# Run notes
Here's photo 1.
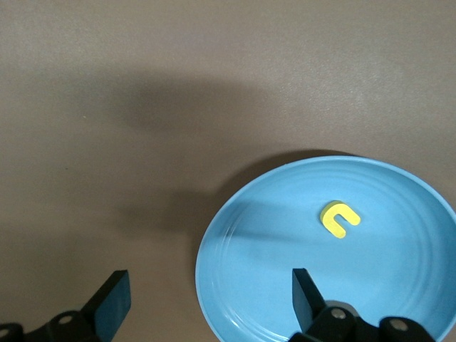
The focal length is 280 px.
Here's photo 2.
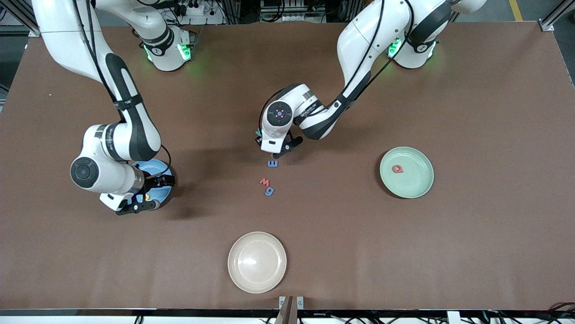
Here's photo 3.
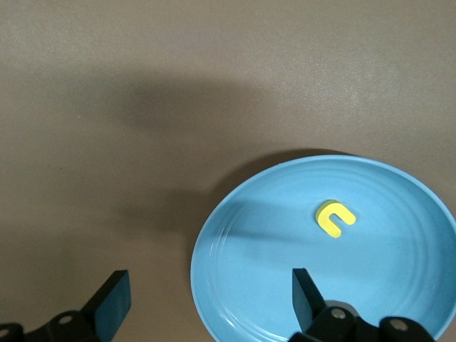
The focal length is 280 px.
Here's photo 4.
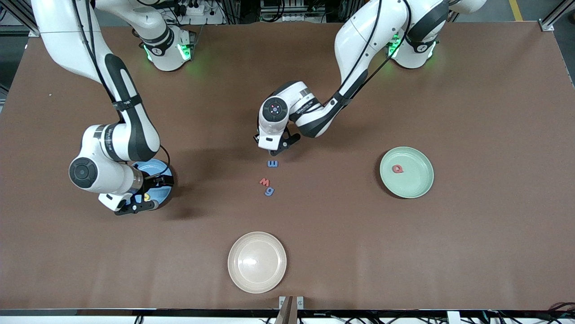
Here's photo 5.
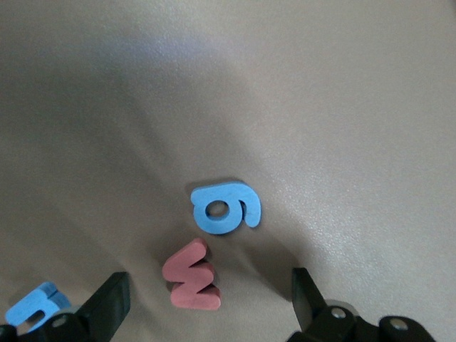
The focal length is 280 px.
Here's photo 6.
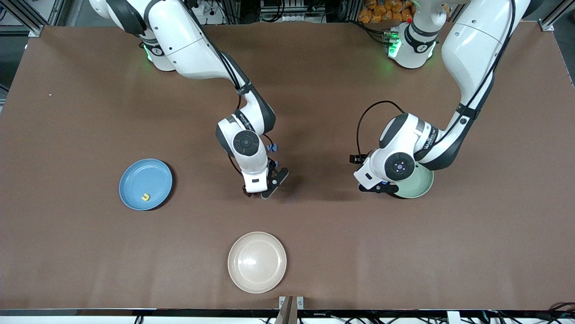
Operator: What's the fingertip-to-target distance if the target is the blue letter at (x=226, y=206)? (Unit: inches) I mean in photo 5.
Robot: 1.9
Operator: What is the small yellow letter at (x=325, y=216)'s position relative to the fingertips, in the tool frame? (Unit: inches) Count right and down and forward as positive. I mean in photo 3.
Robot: +3.2, -0.9, +1.6
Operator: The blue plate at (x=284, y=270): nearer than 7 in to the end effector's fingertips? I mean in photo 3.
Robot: Yes.
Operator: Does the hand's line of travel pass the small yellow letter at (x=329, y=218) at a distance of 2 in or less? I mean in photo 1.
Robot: No.
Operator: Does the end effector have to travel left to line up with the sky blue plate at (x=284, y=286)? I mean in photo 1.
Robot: No.
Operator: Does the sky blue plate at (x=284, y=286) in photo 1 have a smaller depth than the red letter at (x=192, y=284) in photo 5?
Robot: No.
